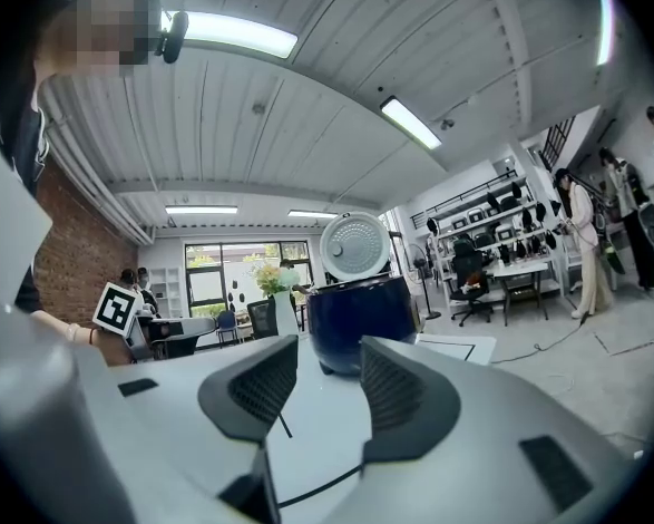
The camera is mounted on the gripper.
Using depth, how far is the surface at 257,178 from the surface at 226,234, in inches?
Around 81 in.
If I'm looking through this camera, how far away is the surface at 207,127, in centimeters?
Around 130 cm.
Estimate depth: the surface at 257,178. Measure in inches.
Around 97 in.
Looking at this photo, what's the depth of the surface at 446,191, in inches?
Around 199 in.
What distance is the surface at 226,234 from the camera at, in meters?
Around 3.82 m.
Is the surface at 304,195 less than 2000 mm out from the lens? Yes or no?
No.
